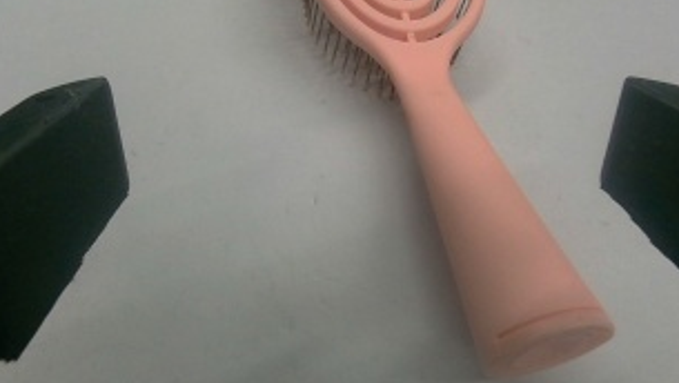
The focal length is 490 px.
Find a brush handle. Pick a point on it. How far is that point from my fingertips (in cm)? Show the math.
Where the fingertips would meet: pixel (362, 104), depth ≈ 10.8 cm
Brush handle: pixel (535, 315), depth ≈ 10.6 cm
Forward = object depth - fingertip depth = 10.6 - 10.8 = -0.2 cm
Right of the fingertips ≈ 3.8 cm
Down from the fingertips ≈ 4.6 cm
Straight-line distance = √(forward² + right² + down²) = √((-0.2)² + 3.8² + 4.6²) = 6.0 cm
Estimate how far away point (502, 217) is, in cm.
12.3
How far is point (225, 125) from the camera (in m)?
0.176
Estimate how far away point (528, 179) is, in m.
0.171
